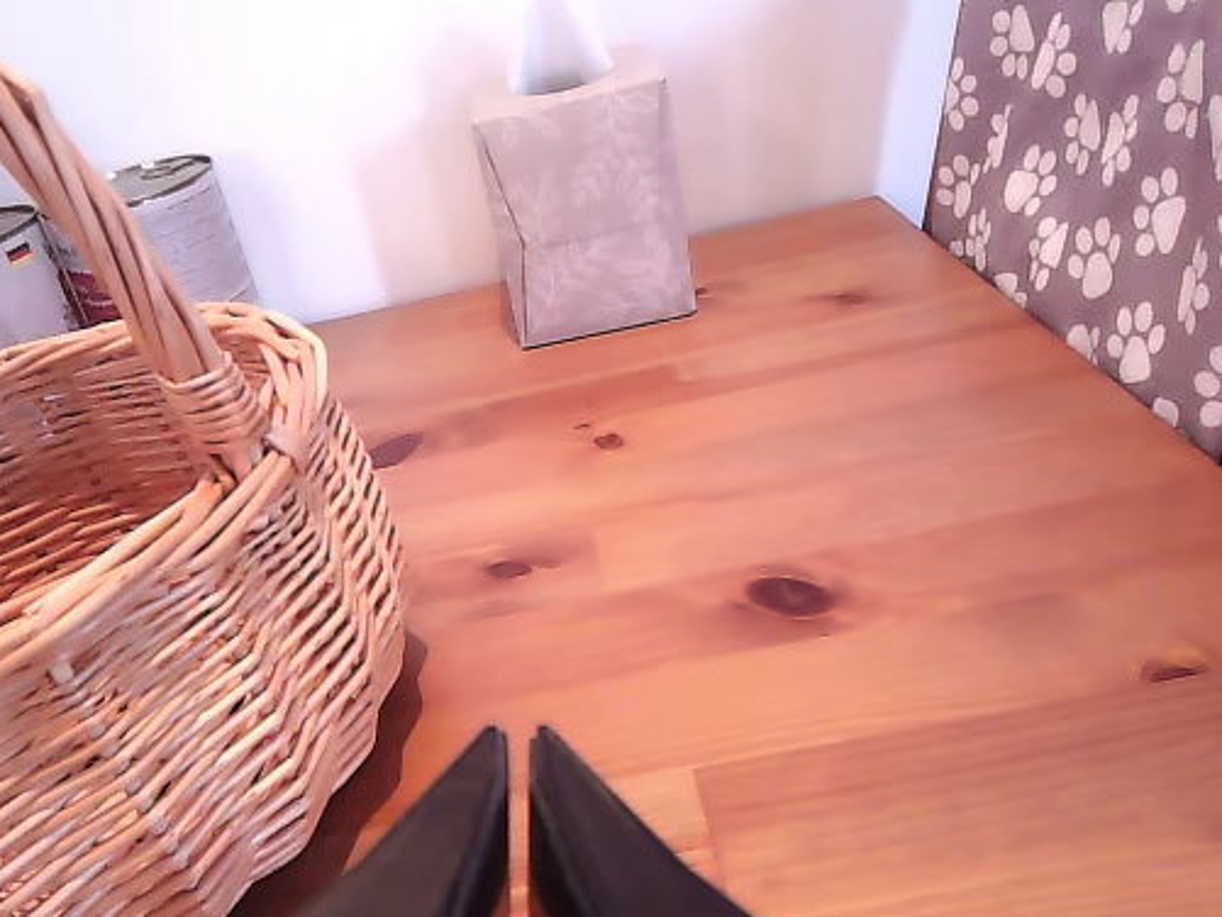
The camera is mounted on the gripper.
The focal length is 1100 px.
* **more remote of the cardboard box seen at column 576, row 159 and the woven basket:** The cardboard box
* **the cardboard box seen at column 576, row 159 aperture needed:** 94 mm
